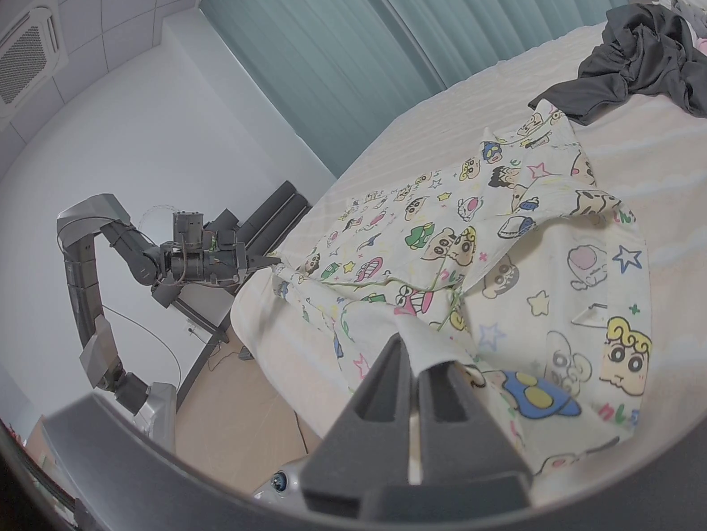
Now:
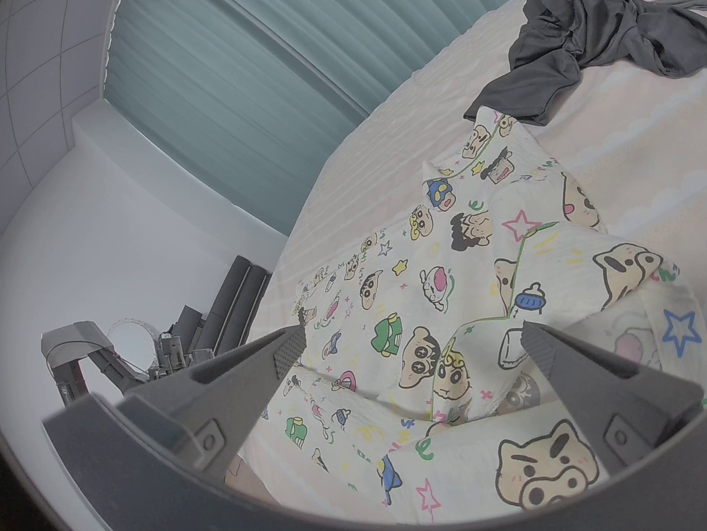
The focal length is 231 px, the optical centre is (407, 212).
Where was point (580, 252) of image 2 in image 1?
[569, 186]
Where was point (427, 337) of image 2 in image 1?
[451, 235]
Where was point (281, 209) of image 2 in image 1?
[340, 153]
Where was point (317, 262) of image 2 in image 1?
[371, 190]
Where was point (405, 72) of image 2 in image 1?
[491, 59]
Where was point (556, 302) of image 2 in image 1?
[544, 206]
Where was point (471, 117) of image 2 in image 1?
[533, 106]
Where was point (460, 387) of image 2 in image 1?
[466, 256]
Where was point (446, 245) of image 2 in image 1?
[484, 184]
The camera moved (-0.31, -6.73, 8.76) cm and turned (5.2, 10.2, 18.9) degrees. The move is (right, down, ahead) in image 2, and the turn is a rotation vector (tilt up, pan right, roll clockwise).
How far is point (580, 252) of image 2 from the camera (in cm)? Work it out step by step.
Same point in image 1: (569, 186)
Lens distortion: too large to triangulate
Estimated depth ~ 11.1 cm
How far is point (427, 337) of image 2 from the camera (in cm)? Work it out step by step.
Same point in image 1: (451, 235)
Lens distortion: too large to triangulate
Estimated depth ~ 18.3 cm
